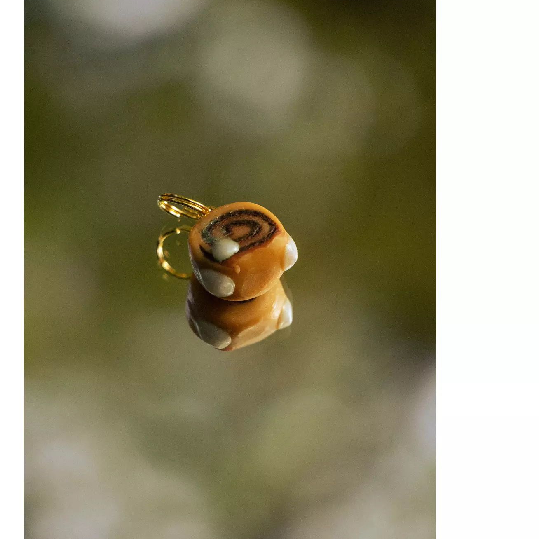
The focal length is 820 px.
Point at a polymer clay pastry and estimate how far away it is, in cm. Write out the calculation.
Pixel: (232, 247)
Edges: (159, 206), (287, 269)
Size in the image = √((287 - 159)² + (269 - 206)²) = 143 px
True size ≈ 1.7 cm
Depth = focal length × true size / size in the image = 820 × 1.7 / 143 = 9.7 cm
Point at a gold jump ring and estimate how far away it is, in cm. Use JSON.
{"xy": [185, 205], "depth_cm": 11.4}
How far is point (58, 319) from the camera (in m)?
0.11
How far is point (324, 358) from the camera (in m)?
0.10
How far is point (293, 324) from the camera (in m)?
0.10
